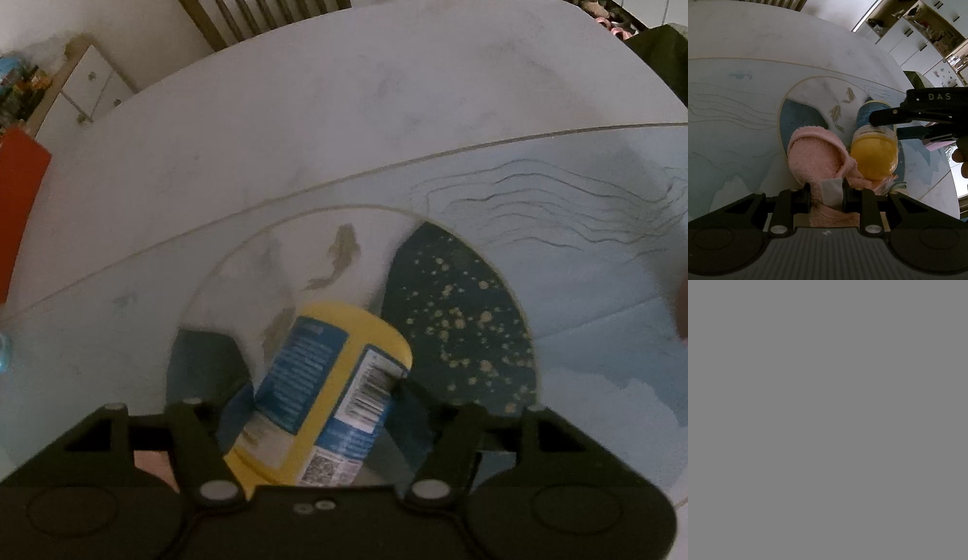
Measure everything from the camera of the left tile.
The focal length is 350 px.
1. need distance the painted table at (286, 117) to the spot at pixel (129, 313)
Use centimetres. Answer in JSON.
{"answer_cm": 22.0}
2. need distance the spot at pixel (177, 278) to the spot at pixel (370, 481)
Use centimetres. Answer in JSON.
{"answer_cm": 20.1}
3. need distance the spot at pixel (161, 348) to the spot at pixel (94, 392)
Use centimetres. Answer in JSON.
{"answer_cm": 8.8}
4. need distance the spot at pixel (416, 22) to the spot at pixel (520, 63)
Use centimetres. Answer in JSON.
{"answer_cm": 13.3}
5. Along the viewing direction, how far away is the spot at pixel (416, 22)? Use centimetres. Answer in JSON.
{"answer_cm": 32.9}
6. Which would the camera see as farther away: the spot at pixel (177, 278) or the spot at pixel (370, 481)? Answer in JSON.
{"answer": "spot at pixel (177, 278)"}
